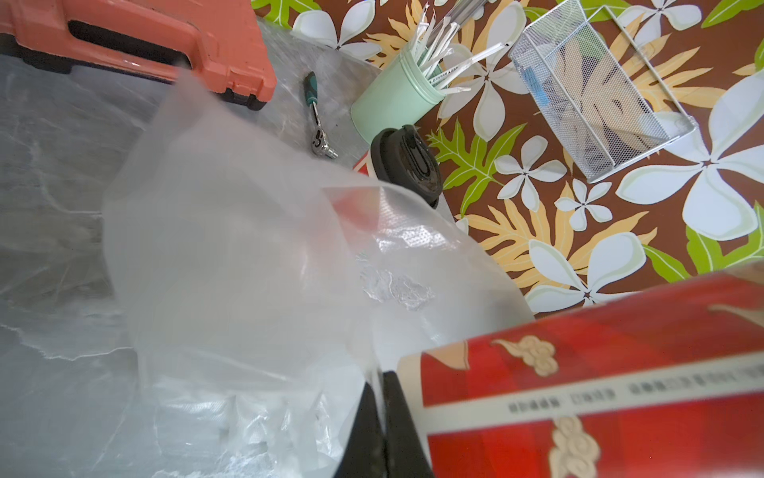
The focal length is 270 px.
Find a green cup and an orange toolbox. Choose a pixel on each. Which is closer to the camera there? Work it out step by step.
Green cup: pixel (399, 96), depth ~ 45.5 cm
Orange toolbox: pixel (136, 37), depth ~ 26.3 cm
Depths: 26.3 < 45.5
Closer to the camera: orange toolbox
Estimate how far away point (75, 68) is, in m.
0.249
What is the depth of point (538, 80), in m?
0.475
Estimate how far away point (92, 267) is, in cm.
21.3
